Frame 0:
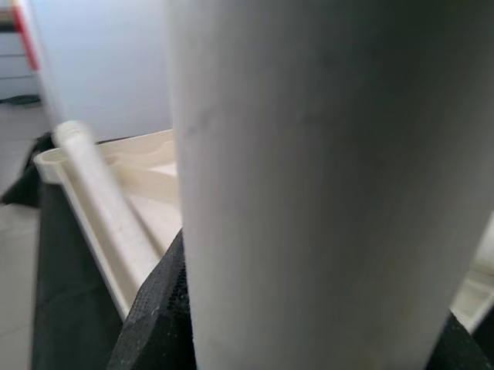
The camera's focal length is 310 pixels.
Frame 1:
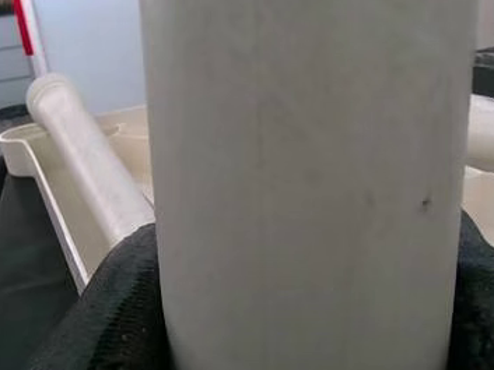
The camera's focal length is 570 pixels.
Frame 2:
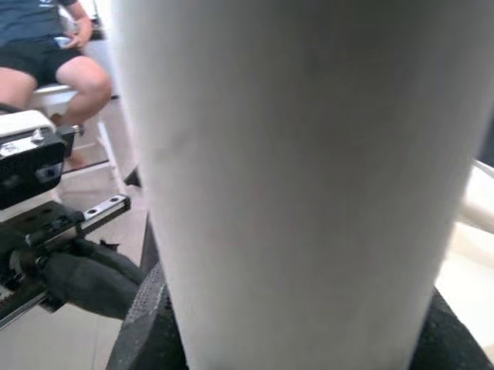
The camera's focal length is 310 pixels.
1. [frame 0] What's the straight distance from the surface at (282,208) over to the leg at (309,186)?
about 0.6cm
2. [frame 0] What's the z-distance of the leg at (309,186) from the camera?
about 4.7cm
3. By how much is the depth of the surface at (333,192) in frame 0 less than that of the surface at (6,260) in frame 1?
27.2cm
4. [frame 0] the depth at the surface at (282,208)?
about 4.9cm
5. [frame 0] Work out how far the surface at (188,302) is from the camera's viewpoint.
about 6.6cm
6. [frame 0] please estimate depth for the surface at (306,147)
about 4.5cm
